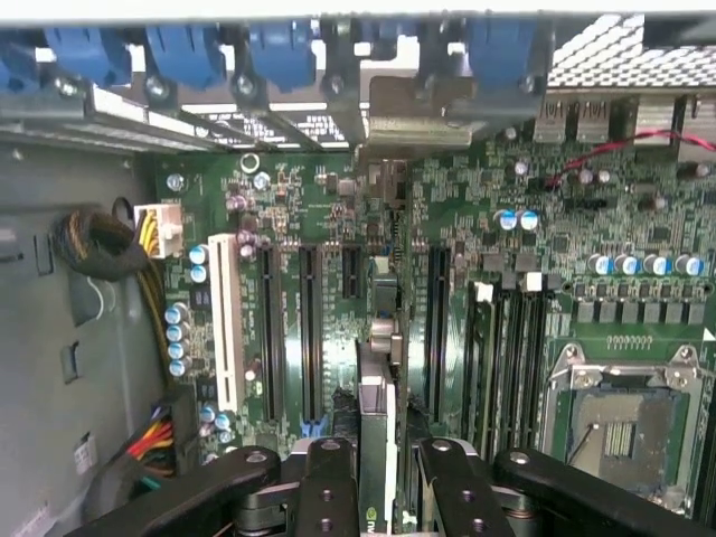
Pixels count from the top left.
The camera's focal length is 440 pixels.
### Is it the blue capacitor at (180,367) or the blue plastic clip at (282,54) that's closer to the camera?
blue plastic clip

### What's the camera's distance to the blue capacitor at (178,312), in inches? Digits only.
8.5

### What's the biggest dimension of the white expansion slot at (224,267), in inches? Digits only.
3.4

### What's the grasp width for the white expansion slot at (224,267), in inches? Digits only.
0.5

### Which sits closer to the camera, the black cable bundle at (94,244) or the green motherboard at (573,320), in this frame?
black cable bundle

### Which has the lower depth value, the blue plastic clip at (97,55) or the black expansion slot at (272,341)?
blue plastic clip

